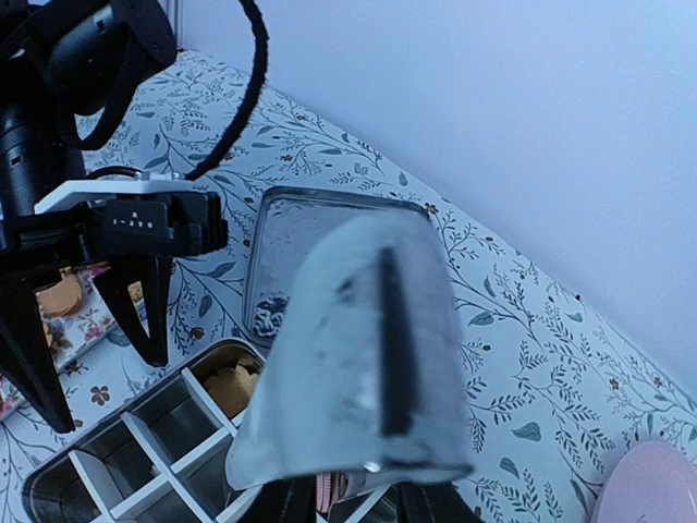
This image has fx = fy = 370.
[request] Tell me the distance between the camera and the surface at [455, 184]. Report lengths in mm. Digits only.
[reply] 458
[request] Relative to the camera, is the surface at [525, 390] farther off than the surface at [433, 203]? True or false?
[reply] False
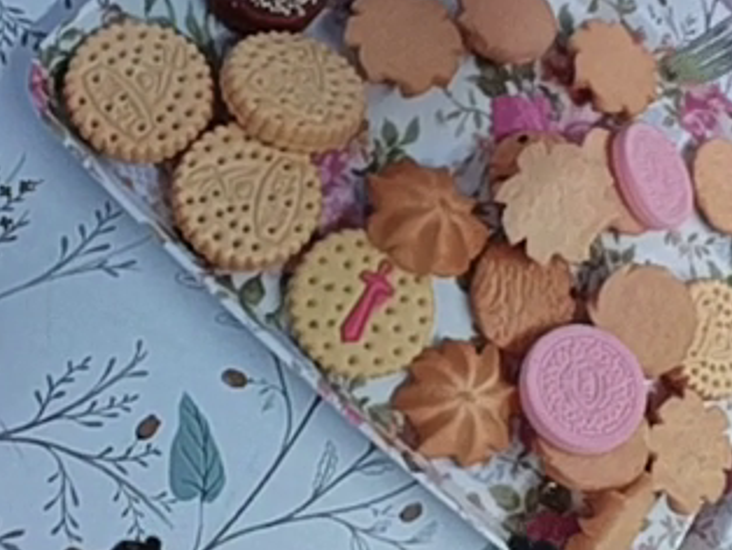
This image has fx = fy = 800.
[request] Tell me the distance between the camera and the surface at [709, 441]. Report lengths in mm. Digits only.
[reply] 275
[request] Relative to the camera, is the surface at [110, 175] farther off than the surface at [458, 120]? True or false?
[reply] False
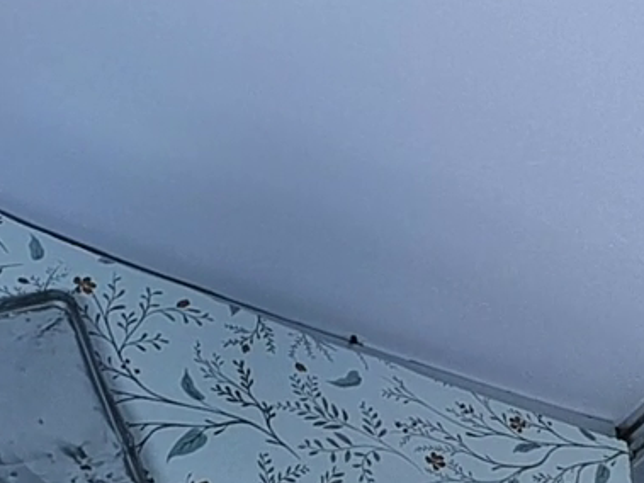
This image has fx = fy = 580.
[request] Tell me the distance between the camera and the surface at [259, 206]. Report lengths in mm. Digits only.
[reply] 421
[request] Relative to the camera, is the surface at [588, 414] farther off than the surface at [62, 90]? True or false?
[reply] True
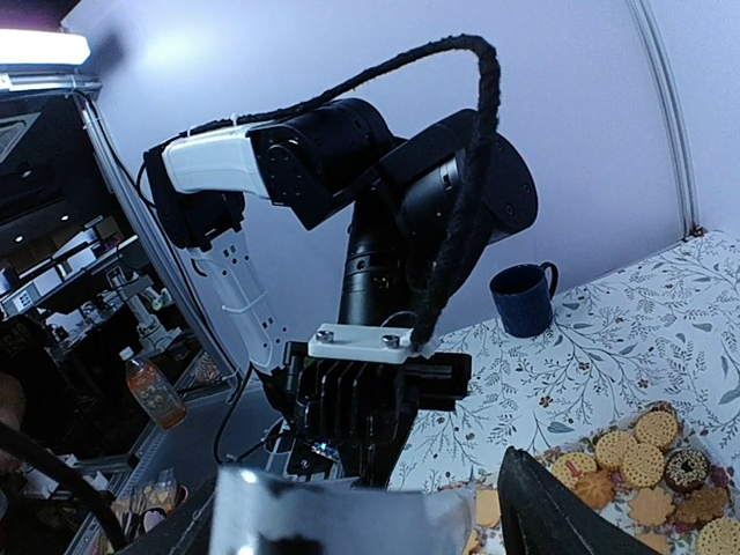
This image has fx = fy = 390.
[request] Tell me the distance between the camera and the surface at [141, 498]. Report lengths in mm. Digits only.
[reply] 506
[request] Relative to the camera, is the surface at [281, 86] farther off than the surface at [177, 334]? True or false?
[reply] False
